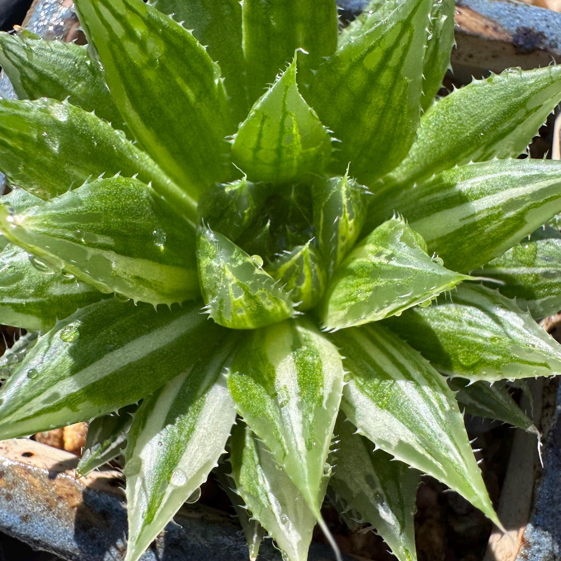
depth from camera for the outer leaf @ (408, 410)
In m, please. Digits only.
0.112
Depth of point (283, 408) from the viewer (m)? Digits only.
0.108
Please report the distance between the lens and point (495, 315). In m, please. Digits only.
0.122
